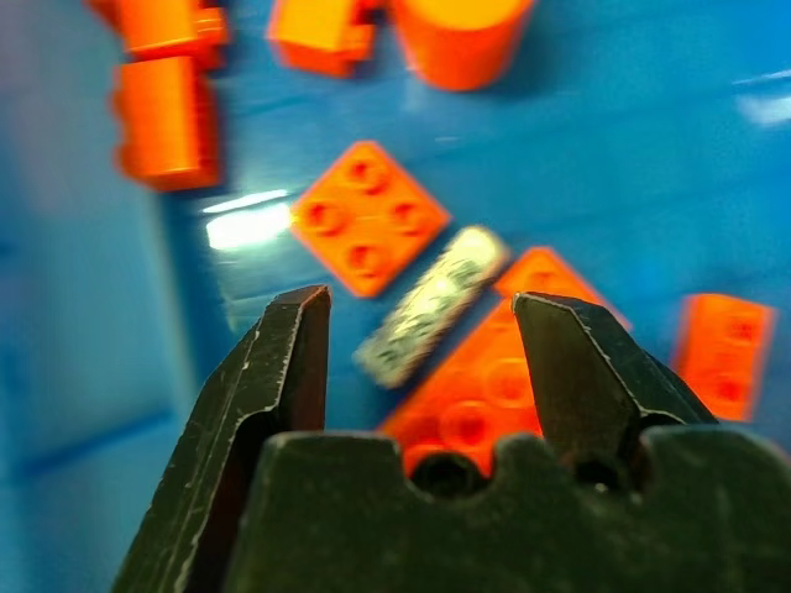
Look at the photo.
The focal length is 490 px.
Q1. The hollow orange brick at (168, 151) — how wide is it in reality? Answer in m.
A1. ~0.025 m

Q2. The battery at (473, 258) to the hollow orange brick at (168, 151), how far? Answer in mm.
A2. ~88 mm

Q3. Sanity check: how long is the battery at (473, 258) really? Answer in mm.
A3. ~51 mm

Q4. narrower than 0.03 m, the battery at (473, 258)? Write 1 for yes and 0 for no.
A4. 1

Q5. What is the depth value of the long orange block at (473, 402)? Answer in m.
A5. ~0.125 m

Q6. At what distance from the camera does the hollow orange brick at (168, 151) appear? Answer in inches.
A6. ~5.2 in

